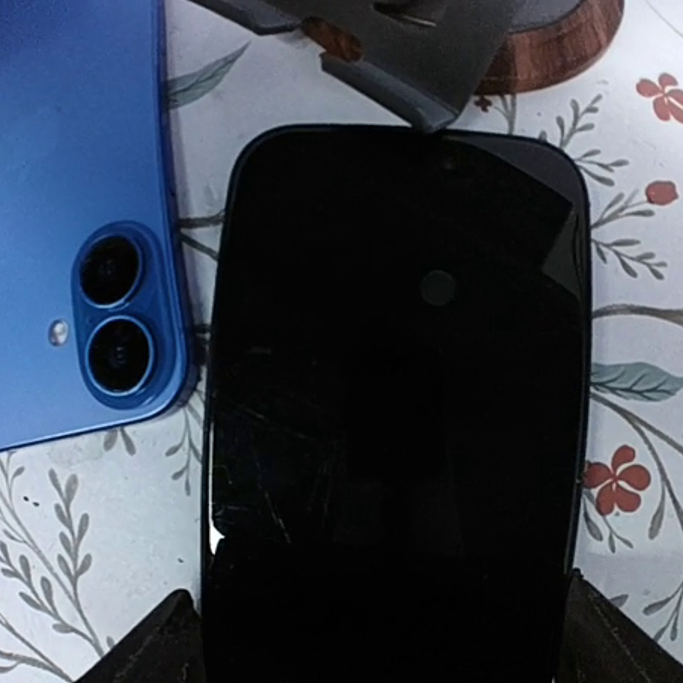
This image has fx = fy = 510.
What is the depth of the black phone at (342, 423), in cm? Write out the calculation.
Actual size ≈ 7.1 cm
Edge pixels: (210, 420), (584, 431)
Size in pixels = √((584 − 210)² + (431 − 420)²) = 374 px
Depth = focal length × actual size ÷ size in pixels = 510 × 7.1 ÷ 374 = 9.7 cm
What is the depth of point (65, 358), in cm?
9.4
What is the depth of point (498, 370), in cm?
9.2
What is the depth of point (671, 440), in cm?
9.7
